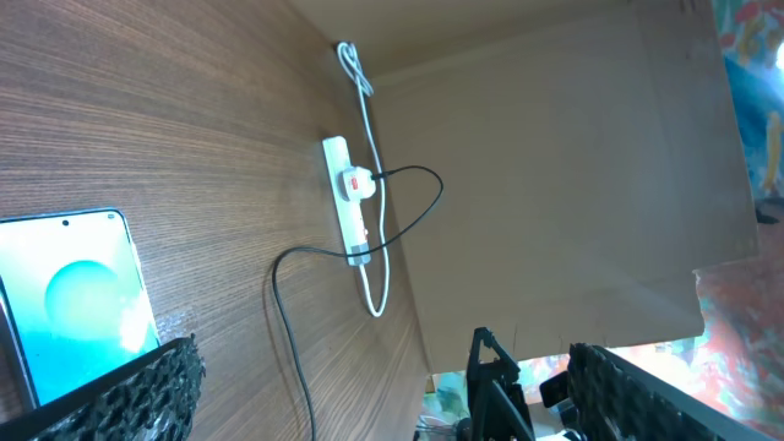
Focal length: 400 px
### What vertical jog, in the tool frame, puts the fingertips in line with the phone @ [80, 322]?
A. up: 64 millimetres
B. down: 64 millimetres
B. down: 64 millimetres

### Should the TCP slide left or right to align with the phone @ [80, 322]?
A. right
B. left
B. left

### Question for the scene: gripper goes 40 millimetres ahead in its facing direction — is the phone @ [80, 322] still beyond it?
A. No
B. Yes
B. Yes

